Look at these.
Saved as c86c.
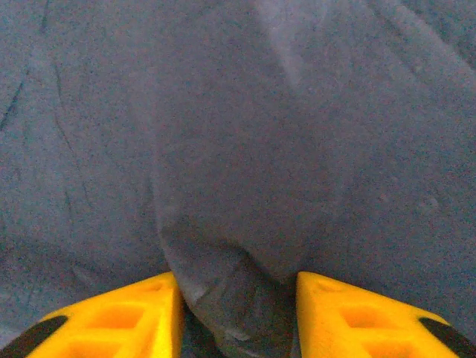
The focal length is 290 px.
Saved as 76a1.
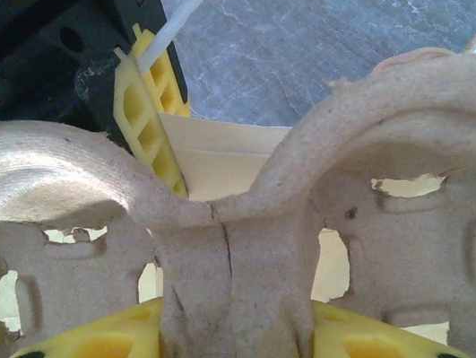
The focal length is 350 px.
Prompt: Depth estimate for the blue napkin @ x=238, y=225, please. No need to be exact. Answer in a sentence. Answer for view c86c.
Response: Seen from the camera, the blue napkin @ x=238, y=225 lies at a depth of 84 mm.

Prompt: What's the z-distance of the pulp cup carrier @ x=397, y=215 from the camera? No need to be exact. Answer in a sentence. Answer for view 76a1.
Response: Seen from the camera, the pulp cup carrier @ x=397, y=215 lies at a depth of 86 mm.

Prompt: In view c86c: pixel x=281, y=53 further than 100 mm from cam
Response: Nope.

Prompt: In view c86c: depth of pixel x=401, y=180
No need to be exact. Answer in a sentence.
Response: The image puts pixel x=401, y=180 at a depth of 78 mm.

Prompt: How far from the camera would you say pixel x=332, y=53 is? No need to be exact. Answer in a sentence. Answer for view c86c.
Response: The depth at pixel x=332, y=53 is 75 mm.

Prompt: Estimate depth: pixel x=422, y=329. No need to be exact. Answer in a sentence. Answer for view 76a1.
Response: Looking through the camera, pixel x=422, y=329 is about 89 mm away.

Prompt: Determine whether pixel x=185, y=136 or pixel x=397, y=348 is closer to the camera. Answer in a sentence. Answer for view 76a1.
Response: Out of pixel x=185, y=136 and pixel x=397, y=348, closest to the camera is pixel x=397, y=348.

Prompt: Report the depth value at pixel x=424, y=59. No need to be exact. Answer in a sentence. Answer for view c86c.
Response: Along the camera's viewing axis, pixel x=424, y=59 is 71 mm out.

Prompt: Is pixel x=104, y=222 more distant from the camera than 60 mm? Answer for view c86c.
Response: Yep.

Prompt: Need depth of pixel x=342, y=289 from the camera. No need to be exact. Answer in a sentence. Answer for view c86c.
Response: Pixel x=342, y=289 appears at a camera distance of 77 mm.

